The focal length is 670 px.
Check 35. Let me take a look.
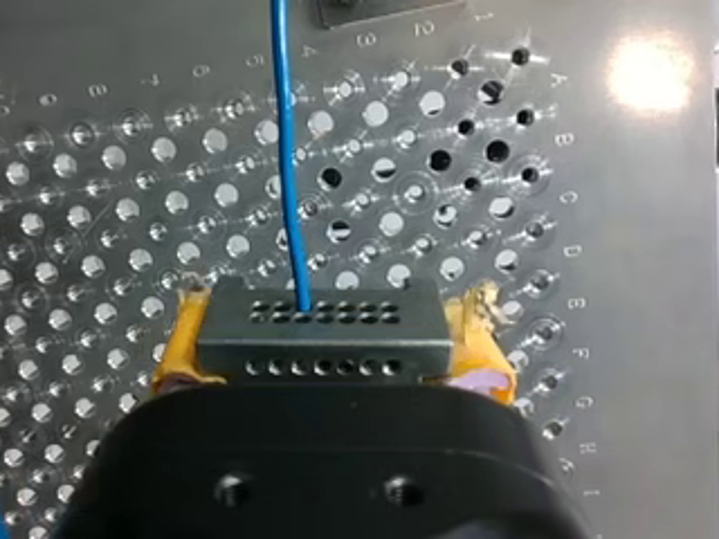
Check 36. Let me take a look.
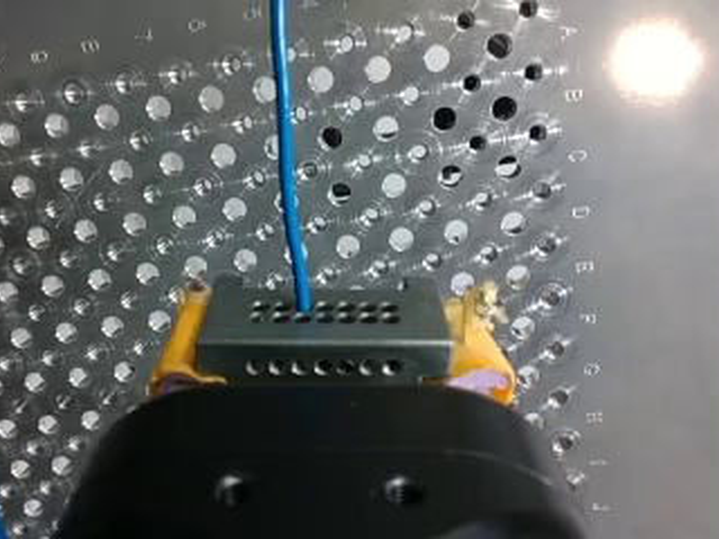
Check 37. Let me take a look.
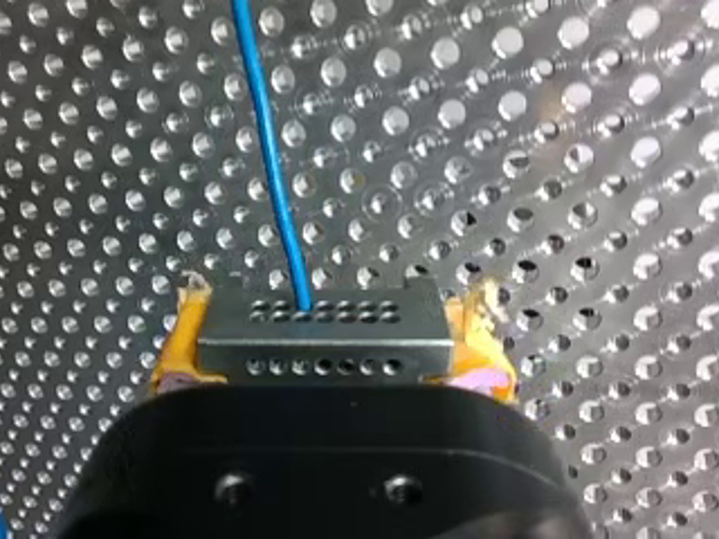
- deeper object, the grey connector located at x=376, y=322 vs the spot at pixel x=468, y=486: The grey connector located at x=376, y=322.
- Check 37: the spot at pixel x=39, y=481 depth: 0.383 meters.
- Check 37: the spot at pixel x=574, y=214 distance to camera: 0.237 meters.
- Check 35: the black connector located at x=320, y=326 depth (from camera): 0.115 meters.
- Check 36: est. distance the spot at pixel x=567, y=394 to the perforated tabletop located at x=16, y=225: 0.224 meters.
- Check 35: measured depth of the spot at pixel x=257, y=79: 0.242 meters.
